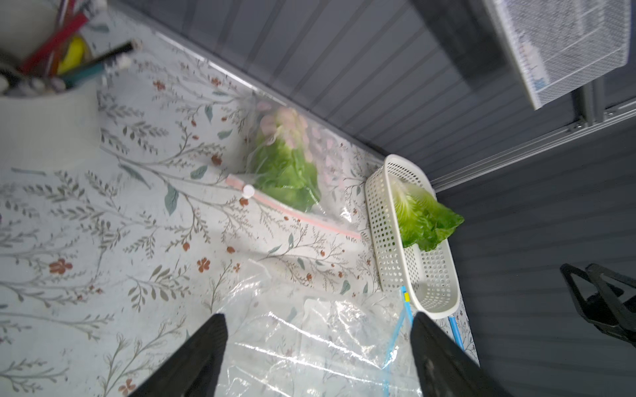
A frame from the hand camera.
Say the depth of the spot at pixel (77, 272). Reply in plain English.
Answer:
Measured from the camera, the spot at pixel (77, 272) is 221 millimetres away.
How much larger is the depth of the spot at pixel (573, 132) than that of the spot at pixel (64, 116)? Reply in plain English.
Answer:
Taking the spot at pixel (64, 116) as the reference, the spot at pixel (573, 132) is farther away by 454 millimetres.
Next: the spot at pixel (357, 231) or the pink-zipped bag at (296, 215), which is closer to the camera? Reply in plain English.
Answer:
From the camera's viewpoint, the closer of the spot at pixel (357, 231) and the pink-zipped bag at (296, 215) is the pink-zipped bag at (296, 215).
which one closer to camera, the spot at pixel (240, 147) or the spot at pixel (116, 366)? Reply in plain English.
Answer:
Of the spot at pixel (240, 147) and the spot at pixel (116, 366), the shallower in depth is the spot at pixel (116, 366).
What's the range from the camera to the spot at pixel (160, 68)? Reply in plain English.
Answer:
The distance between the lens and the spot at pixel (160, 68) is 339 millimetres.
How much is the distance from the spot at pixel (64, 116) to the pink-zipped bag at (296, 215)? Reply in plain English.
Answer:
Between the spot at pixel (64, 116) and the pink-zipped bag at (296, 215), the distance is 257 millimetres.
